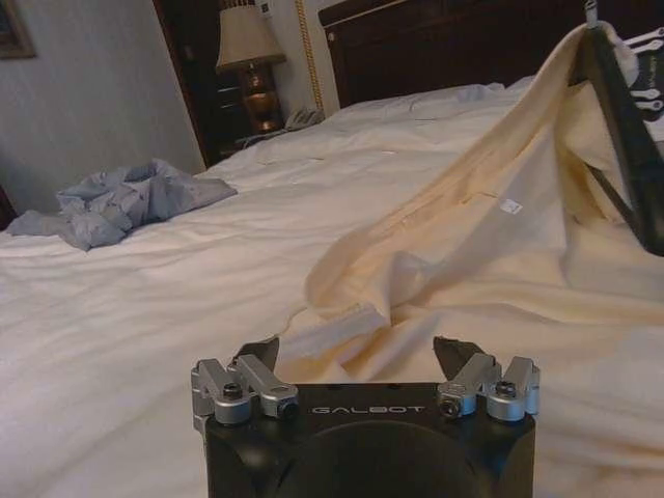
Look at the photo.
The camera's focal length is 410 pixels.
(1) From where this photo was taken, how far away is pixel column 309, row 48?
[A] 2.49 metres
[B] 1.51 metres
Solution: [A] 2.49 metres
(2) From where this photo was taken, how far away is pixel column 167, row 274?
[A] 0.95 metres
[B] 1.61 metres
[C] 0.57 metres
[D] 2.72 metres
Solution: [C] 0.57 metres
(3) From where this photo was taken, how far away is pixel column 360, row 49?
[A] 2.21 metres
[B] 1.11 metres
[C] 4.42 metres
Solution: [A] 2.21 metres
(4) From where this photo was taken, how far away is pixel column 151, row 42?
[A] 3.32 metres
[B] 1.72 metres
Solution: [A] 3.32 metres
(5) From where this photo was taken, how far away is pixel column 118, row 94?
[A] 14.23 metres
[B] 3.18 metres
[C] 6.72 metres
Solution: [B] 3.18 metres
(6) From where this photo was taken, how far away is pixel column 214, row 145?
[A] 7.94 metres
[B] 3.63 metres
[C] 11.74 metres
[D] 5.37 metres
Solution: [B] 3.63 metres
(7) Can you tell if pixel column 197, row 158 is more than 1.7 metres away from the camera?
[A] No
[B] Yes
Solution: [B] Yes
